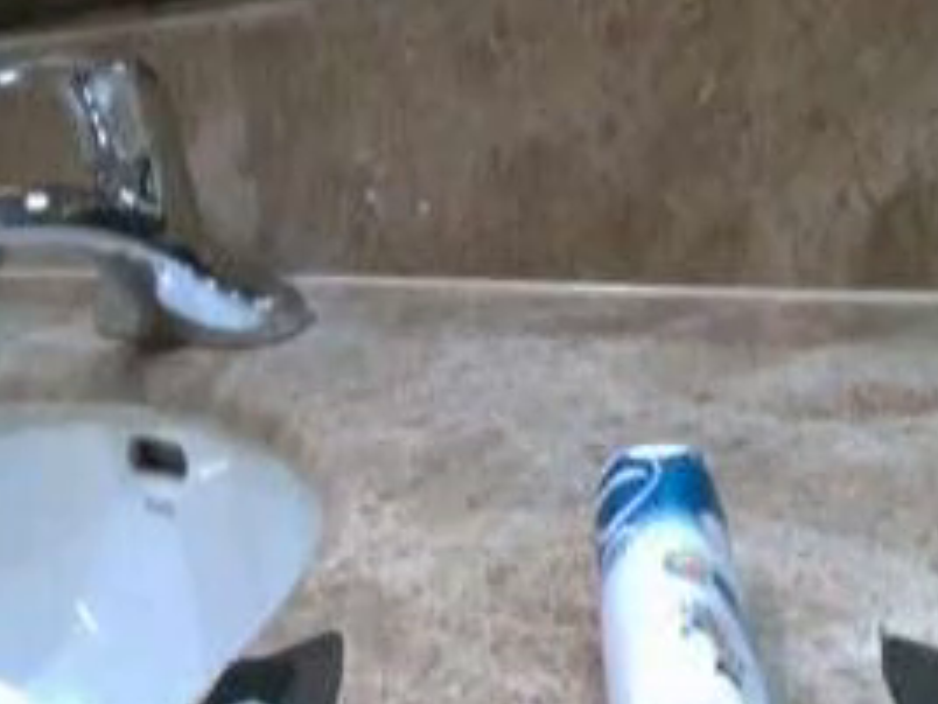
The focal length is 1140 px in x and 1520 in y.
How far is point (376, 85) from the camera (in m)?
0.613
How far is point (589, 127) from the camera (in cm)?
55.2
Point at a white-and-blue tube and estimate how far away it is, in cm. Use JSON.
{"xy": [684, 607], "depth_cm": 25.3}
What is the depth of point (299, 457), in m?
0.477
